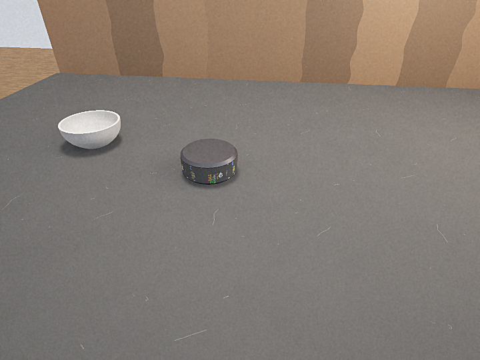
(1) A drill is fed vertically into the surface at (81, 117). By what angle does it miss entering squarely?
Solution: 82°.
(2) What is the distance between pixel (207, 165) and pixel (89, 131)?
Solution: 28.1 centimetres.
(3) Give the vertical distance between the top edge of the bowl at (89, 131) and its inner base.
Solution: 3.6 centimetres.
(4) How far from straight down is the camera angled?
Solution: 56°.
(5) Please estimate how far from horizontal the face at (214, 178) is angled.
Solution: 90°.
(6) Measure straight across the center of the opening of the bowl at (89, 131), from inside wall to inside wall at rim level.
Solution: 9.1 centimetres.
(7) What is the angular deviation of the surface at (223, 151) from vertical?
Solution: 90°.
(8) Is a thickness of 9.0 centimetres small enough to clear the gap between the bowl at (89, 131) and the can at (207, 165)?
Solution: Yes.
